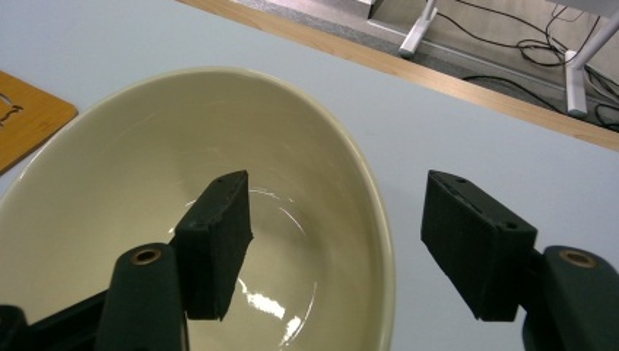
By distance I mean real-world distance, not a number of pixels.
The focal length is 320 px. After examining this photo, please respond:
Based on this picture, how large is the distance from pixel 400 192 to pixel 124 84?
26.1cm

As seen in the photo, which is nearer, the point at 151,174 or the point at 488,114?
the point at 151,174

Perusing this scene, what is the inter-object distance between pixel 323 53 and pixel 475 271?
1.023 feet

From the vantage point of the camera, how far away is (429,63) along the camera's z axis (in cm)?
151.7

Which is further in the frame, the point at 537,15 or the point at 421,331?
the point at 537,15

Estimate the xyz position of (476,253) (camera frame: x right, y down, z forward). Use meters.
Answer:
(0.040, 0.019, 0.075)

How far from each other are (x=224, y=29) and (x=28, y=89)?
0.190 meters

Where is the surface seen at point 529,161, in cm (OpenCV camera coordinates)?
(19.5, -1.2, 27.9)

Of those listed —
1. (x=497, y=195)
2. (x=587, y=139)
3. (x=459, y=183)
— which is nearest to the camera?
(x=459, y=183)

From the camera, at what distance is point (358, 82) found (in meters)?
0.321

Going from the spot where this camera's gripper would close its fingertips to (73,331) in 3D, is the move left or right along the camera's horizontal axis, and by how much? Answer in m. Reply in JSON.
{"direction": "left", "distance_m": 0.054}

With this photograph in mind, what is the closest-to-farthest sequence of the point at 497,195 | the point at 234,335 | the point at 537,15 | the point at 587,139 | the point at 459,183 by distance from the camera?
1. the point at 459,183
2. the point at 234,335
3. the point at 497,195
4. the point at 587,139
5. the point at 537,15

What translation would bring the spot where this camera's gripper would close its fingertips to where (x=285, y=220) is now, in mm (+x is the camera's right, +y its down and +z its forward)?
(-24, 22, 92)

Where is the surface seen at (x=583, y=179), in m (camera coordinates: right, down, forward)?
(0.237, 0.003, 0.272)

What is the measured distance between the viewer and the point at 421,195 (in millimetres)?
247

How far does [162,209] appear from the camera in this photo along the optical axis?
191 millimetres

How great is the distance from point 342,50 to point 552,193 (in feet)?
0.860

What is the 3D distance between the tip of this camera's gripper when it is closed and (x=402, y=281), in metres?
0.124

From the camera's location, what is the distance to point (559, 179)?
10.62 inches

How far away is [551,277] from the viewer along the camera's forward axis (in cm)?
6.0

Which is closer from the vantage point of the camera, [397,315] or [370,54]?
[397,315]

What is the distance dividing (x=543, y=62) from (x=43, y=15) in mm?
2014

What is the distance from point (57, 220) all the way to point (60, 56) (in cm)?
23.3

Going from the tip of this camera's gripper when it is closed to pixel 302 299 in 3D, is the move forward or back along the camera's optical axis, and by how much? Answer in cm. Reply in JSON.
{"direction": "forward", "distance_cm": 7.4}

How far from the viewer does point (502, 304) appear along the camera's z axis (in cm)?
7.2

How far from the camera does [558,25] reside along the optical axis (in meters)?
1.852

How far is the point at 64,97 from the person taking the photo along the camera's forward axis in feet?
0.889
